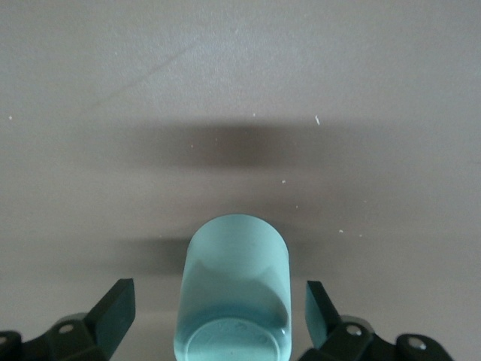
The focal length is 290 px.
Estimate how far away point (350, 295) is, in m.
0.219
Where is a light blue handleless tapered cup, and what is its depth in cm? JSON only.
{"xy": [234, 308], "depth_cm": 12.5}
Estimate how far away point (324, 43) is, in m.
0.172
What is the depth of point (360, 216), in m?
0.202
